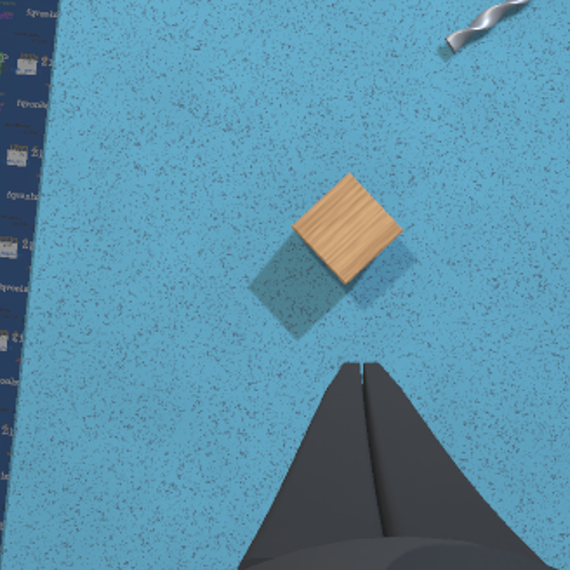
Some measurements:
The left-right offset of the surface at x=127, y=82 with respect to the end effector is 90 mm to the left.
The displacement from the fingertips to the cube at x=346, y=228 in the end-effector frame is 0 mm to the left, 4 mm up and 94 mm forward.
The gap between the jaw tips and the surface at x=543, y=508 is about 155 mm.
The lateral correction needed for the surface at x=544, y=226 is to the right.
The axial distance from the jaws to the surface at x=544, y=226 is 121 mm.
